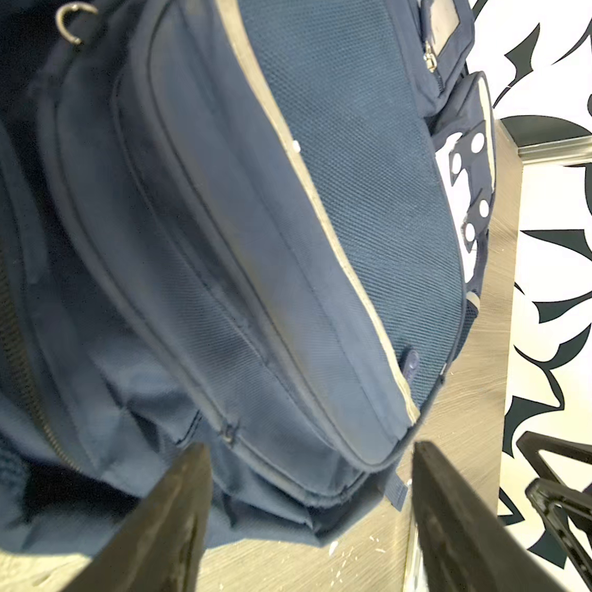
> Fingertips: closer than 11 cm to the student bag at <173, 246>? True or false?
true
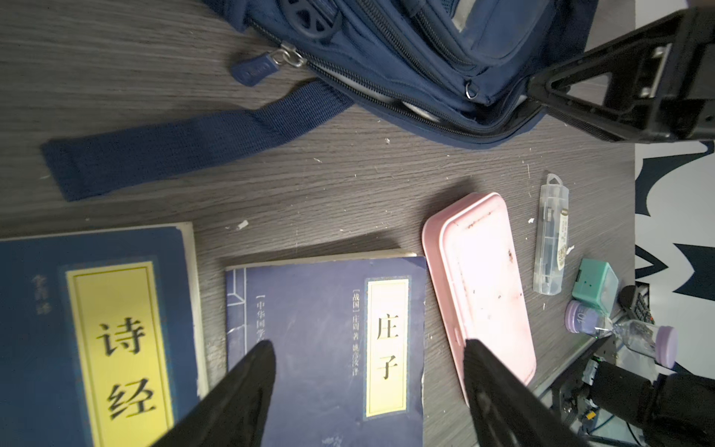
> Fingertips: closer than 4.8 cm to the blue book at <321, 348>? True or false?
false
